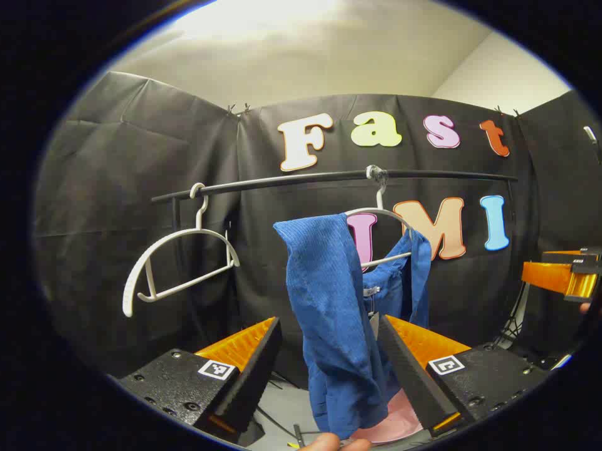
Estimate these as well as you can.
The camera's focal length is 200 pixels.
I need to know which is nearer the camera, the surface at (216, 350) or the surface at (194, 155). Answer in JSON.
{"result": "surface at (216, 350)"}
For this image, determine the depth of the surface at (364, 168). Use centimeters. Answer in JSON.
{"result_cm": 76.6}
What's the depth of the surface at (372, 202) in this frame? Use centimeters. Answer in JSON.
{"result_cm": 75.0}
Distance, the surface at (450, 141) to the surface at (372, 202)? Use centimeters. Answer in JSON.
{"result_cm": 55.5}
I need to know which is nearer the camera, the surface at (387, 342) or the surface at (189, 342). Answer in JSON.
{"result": "surface at (387, 342)"}
